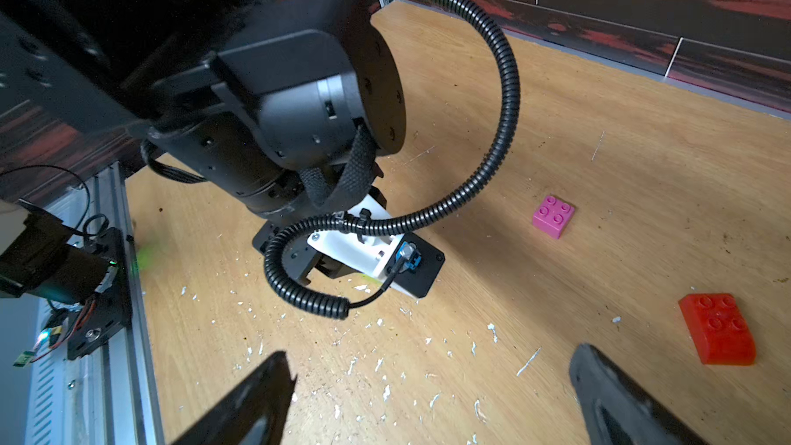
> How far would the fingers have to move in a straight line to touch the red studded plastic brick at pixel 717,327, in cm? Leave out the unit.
26.9
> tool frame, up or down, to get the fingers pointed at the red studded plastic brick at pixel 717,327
down
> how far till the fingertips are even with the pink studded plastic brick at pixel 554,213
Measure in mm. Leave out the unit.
213
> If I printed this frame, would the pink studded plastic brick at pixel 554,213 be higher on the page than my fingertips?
yes
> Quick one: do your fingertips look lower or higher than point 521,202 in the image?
lower
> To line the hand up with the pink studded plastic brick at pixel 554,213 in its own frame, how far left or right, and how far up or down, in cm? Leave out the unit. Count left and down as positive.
(-13.6, 6.9)
